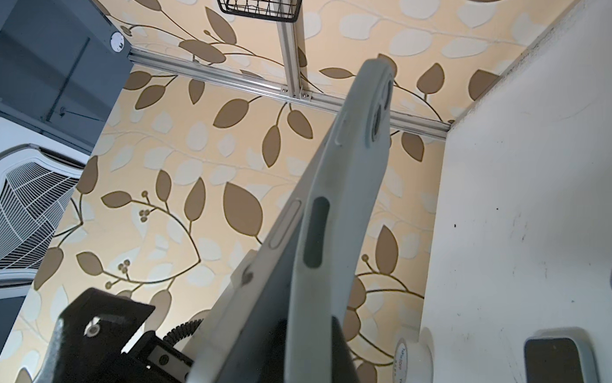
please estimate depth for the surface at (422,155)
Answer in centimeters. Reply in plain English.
The surface at (422,155) appears at a camera distance of 80.4 cm.

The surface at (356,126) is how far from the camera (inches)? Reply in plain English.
From the lens, the surface at (356,126) is about 4.1 in away.

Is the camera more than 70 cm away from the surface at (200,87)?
Yes

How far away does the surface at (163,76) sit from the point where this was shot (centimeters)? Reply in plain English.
The camera sees the surface at (163,76) at a depth of 88.6 cm.

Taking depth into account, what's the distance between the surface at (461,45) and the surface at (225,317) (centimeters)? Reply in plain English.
distance from the surface at (461,45) to the surface at (225,317) is roughly 60.1 cm

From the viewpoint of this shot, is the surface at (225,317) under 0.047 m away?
No

